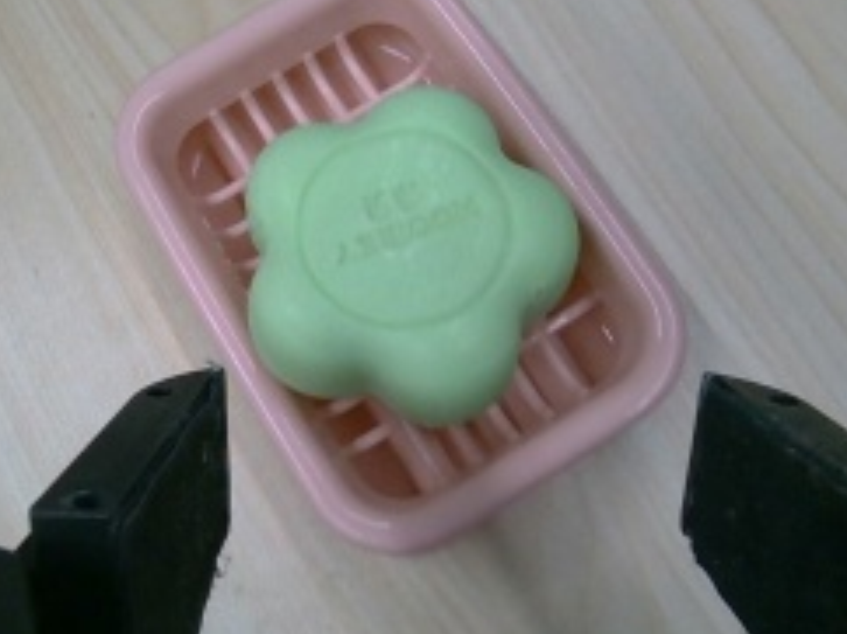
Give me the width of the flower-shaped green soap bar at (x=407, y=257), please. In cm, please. I'd say 6.2cm.
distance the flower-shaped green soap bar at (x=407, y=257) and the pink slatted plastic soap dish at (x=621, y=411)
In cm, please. Straight line: 5.1cm.
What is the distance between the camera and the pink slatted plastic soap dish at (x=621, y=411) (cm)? The pink slatted plastic soap dish at (x=621, y=411) sits about 14.5cm away.
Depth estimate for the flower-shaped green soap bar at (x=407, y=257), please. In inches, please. The flower-shaped green soap bar at (x=407, y=257) sits about 5.2in away.
